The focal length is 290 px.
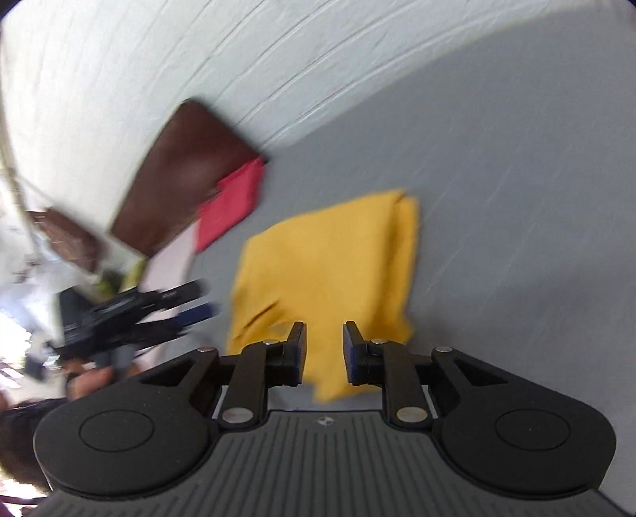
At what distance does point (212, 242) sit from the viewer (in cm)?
52.1

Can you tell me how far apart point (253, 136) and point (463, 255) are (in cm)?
55.5

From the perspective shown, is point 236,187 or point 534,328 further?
point 236,187

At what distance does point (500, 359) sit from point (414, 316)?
0.071 metres

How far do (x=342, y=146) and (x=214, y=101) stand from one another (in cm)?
37.2

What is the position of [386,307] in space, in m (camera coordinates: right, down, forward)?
(0.047, 0.032, 0.210)

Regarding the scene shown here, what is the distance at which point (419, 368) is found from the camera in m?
0.082

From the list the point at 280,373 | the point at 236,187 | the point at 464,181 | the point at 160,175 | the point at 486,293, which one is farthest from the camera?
the point at 160,175

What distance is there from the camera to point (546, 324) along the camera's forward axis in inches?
5.22

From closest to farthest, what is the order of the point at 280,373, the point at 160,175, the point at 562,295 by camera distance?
the point at 280,373 → the point at 562,295 → the point at 160,175

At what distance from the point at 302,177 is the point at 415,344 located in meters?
0.275

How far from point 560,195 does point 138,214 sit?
1.002 m

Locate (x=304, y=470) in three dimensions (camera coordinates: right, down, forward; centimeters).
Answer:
(-0.3, 3.7, 4.3)

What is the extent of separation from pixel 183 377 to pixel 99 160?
98.9 centimetres

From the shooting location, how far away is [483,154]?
20.3 centimetres

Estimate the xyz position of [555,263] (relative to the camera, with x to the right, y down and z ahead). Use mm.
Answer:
(144, 1, 140)

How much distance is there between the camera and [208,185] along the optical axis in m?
0.679

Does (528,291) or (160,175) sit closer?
(528,291)

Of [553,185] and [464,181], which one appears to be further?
[464,181]

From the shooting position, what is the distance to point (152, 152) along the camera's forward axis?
24.42 inches

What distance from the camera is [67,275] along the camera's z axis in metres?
1.093

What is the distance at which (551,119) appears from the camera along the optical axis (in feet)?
0.528

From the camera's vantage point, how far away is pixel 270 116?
55.6cm
